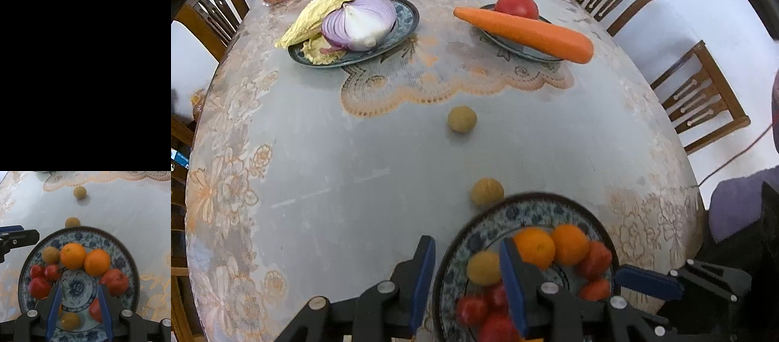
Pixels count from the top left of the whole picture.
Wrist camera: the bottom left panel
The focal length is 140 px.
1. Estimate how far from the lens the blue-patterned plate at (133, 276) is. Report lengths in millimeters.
around 156 mm
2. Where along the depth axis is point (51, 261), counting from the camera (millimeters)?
around 191 mm
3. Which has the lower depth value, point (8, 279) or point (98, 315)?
point (98, 315)
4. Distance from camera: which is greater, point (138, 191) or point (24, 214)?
point (24, 214)
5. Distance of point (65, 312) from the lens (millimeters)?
around 178 mm
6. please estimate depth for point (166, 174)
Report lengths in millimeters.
around 206 mm
